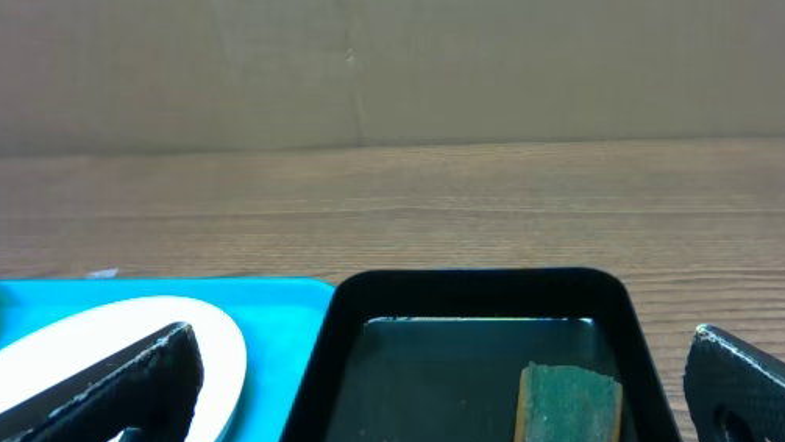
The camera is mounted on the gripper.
If the gripper moved right, as seen from its wrist camera, would that carry it toward the sponge at (567, 395)?
Options: yes | no
Answer: yes
Which half of the photo could you skip when looking for the sponge at (567, 395), left or right?
Options: right | left
Answer: left
